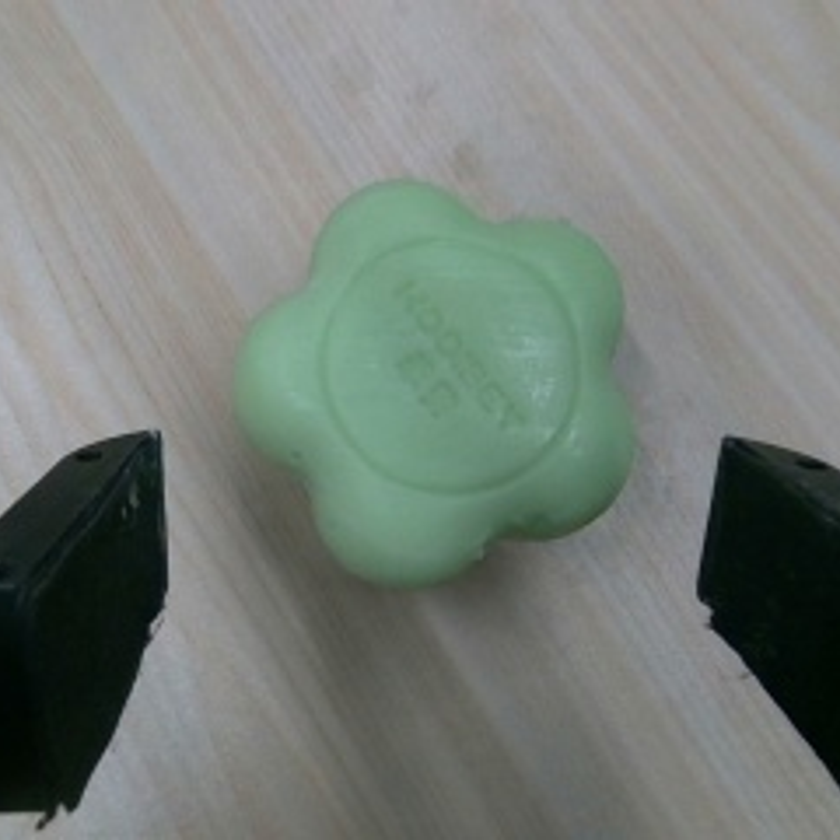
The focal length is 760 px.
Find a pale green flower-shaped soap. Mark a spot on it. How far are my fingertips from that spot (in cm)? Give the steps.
Where the fingertips would meet: at (419, 463), depth ~ 11.2 cm
Pale green flower-shaped soap: at (428, 393), depth ~ 11.2 cm
Forward = object depth - fingertip depth = 11.2 - 11.2 = 0.0 cm
Right of the fingertips ~ 0.1 cm
Down from the fingertips ~ -1.0 cm
Distance = sqrt(forward**2 + right**2 + down**2) = sqrt(0.0**2 + 0.1**2 + (-1.0)**2) = 1.0 cm
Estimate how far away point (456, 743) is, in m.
0.142
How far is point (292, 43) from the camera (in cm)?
15.6
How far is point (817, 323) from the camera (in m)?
0.155
